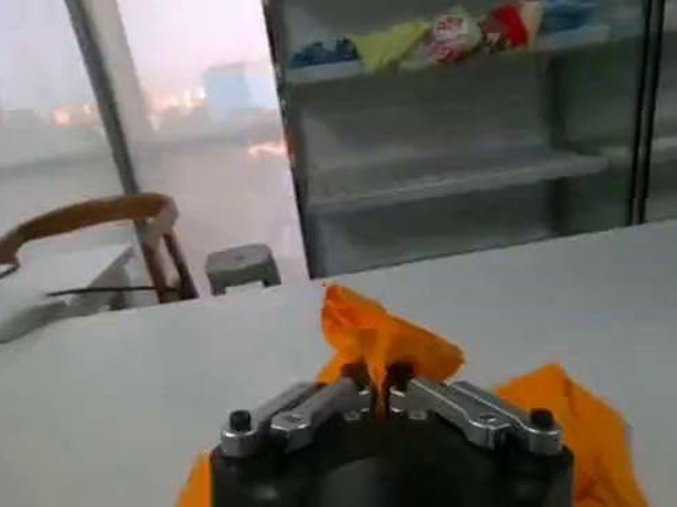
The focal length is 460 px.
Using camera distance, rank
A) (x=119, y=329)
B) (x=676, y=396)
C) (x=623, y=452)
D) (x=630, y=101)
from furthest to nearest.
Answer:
(x=630, y=101)
(x=119, y=329)
(x=676, y=396)
(x=623, y=452)

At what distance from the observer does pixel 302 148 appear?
1.62 metres

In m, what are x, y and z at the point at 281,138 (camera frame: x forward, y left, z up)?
(1.812, 0.222, 0.455)

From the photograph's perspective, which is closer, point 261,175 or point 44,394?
point 44,394

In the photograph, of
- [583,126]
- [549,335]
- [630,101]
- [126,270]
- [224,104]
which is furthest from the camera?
[224,104]

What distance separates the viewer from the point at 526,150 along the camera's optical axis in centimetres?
156.8

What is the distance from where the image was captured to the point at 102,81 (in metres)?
1.71

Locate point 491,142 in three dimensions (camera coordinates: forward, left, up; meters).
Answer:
(1.651, -0.560, 0.405)

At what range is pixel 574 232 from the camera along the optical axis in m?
1.64

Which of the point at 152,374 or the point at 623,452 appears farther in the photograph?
the point at 152,374

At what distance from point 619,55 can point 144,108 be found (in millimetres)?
1630

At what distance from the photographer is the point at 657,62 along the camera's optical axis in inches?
45.22

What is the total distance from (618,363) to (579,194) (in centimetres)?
138.4

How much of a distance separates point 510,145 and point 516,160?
0.23m

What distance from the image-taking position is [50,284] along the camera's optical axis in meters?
0.80

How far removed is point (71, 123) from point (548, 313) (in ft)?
6.22

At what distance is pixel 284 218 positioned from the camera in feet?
6.28

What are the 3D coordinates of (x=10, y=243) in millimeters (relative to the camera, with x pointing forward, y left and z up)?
(1470, 1050, 33)

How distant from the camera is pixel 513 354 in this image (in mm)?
417

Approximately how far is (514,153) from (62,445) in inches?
59.57

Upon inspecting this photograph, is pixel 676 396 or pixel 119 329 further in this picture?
pixel 119 329

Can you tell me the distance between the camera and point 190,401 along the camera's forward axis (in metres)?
0.42

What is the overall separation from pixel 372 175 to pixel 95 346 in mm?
1096
